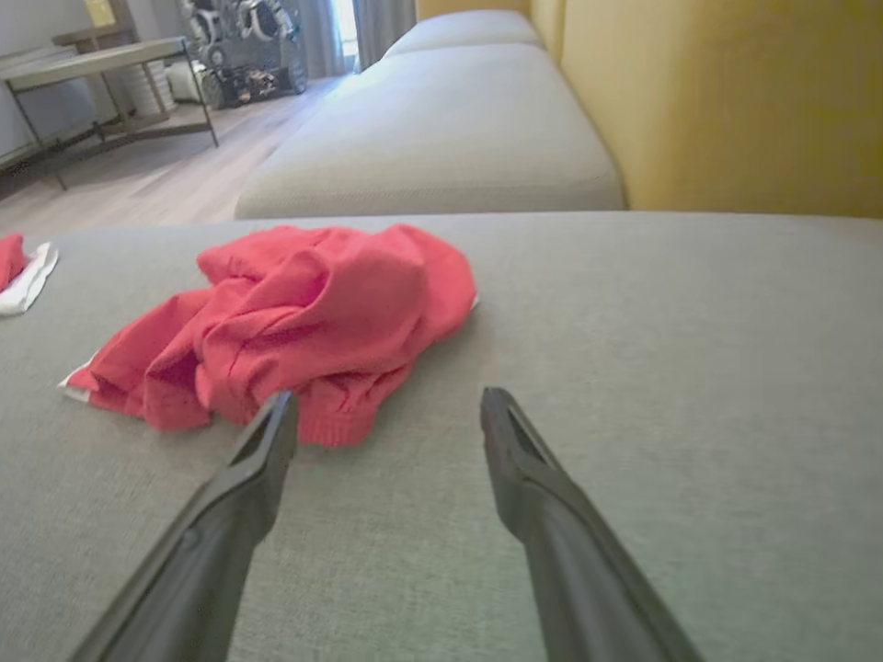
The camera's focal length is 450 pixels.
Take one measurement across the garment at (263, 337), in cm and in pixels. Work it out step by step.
Actual span ≈ 19.0 cm
Edge pixels: (111, 340), (449, 334)
Span in pixels = √((449 − 111)² + (340 − 334)²) = 338 px
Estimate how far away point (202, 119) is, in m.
2.781
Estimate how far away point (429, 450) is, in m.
0.220
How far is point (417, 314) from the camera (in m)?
0.226
